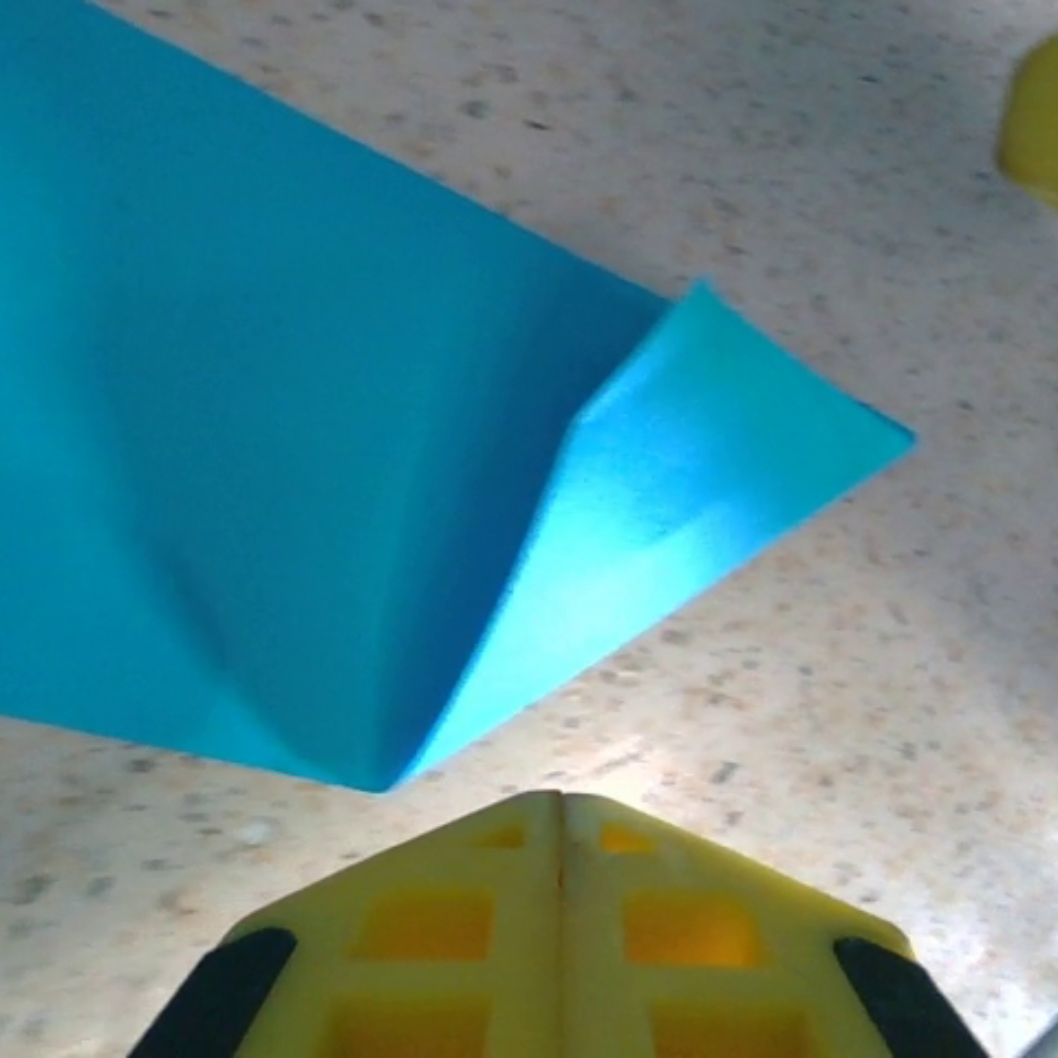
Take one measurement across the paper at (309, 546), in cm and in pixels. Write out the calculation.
Real span ~ 9.9 cm
Endpoints: (264, 765), (389, 162)
Span in the image = sqrt((389 - 264)**2 + (765 - 162)**2) = 616 px
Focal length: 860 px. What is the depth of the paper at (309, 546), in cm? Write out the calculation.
Distance = focal length * real span / span in the image = 860 * 9.9 / 616 = 13.8 cm
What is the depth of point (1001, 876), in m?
0.196
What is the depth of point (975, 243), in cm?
20.2
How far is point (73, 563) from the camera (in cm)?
12.1
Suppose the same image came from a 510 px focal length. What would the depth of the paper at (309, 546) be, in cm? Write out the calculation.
Distance = focal length * real span / span in the image = 510 * 9.9 / 616 = 8.2 cm
